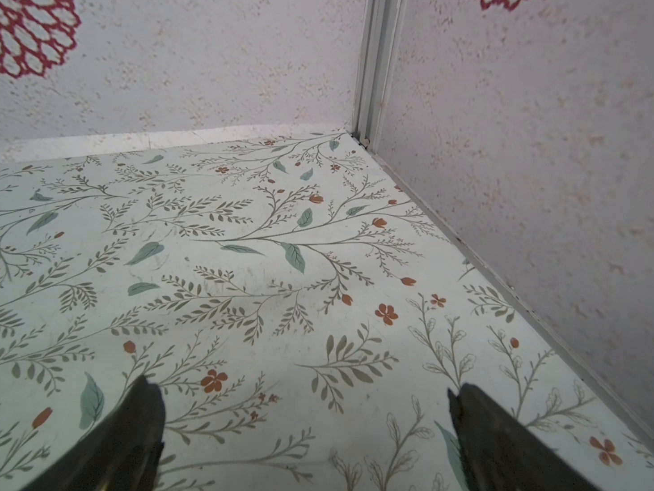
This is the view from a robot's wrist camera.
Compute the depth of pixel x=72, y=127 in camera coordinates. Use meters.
0.382 m, roughly.
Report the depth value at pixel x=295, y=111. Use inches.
Pixel x=295, y=111 sits about 18.8 in away.
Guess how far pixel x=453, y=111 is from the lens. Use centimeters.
I'd estimate 35.7 cm.
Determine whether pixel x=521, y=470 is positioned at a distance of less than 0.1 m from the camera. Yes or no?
yes
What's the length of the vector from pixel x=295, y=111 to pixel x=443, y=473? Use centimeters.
I get 45.8 cm.
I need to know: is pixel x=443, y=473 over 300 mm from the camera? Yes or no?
no
